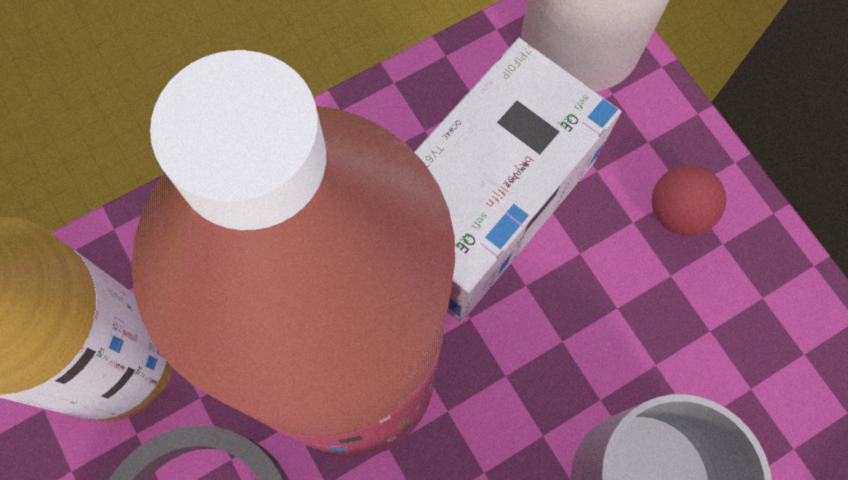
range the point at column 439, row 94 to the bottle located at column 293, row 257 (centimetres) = 34.0
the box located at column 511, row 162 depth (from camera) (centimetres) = 40.6
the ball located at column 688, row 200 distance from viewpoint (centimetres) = 43.7
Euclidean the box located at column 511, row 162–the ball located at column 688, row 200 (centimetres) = 10.4
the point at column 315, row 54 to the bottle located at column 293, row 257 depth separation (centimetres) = 107.0
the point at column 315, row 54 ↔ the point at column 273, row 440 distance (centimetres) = 90.0
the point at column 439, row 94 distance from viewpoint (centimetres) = 49.6
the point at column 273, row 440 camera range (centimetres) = 43.3
